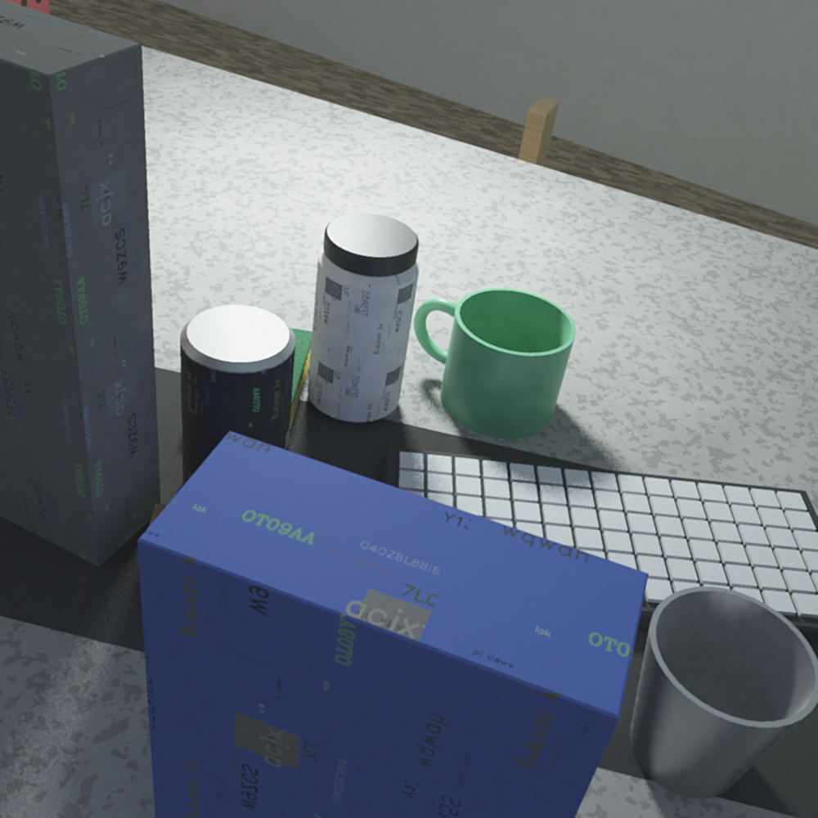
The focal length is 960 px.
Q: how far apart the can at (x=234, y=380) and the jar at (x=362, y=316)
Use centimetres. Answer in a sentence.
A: It comes to 12.7 centimeters.
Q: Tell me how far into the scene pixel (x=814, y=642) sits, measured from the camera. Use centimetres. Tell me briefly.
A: Somewhere near 58.5 centimeters.
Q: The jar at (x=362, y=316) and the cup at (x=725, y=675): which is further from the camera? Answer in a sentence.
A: That would be the jar.
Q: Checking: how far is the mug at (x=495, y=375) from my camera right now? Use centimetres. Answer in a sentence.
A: The camera is 67.4 centimeters from the mug at (x=495, y=375).
